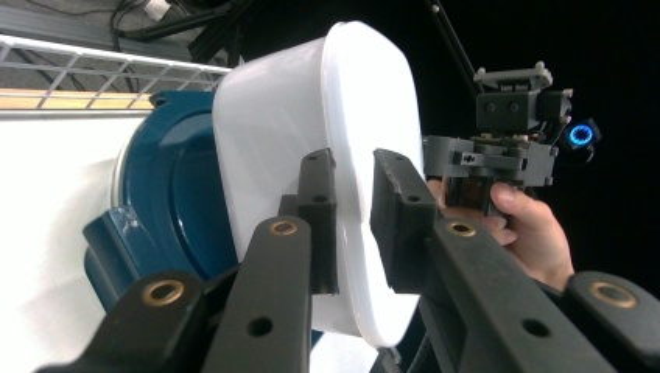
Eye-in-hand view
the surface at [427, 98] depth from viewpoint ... 45 inches.
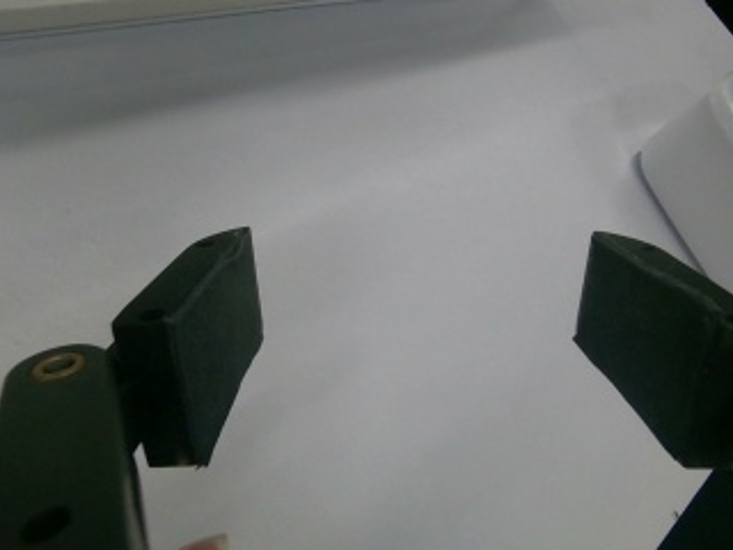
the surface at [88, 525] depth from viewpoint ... 2 inches.
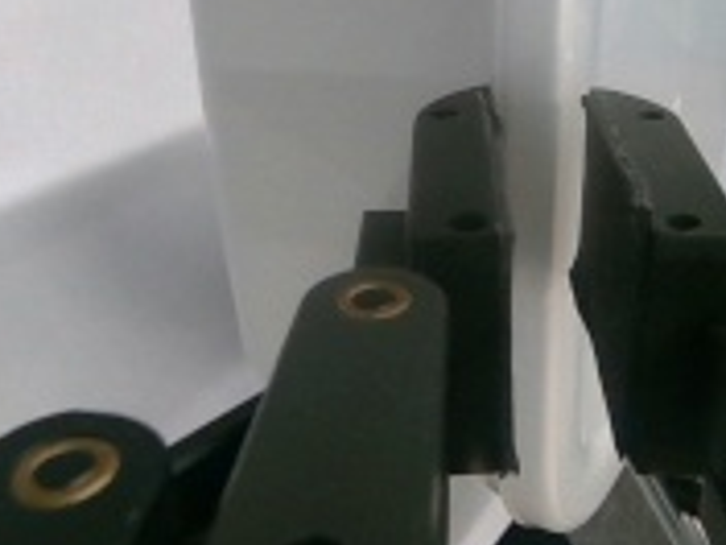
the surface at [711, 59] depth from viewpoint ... 8 inches.
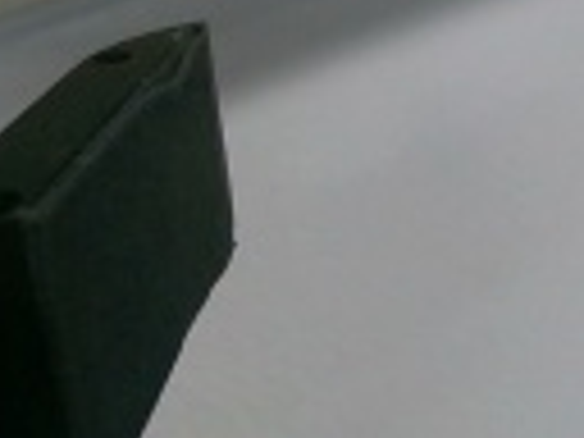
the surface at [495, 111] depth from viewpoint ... 10 inches.
